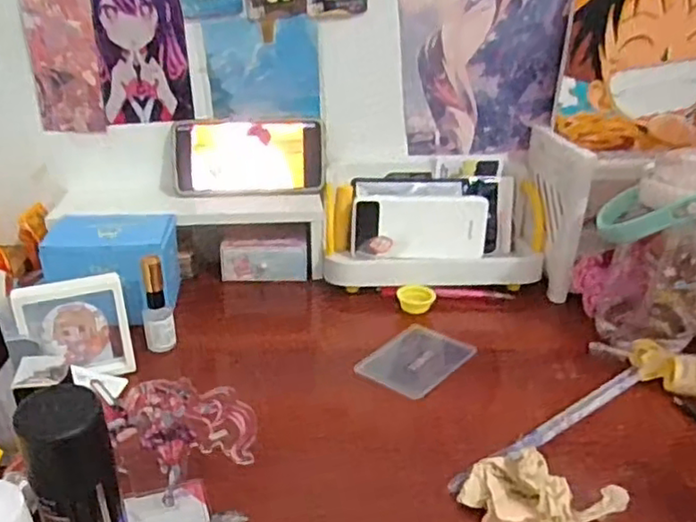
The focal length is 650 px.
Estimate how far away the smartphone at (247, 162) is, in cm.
72.3
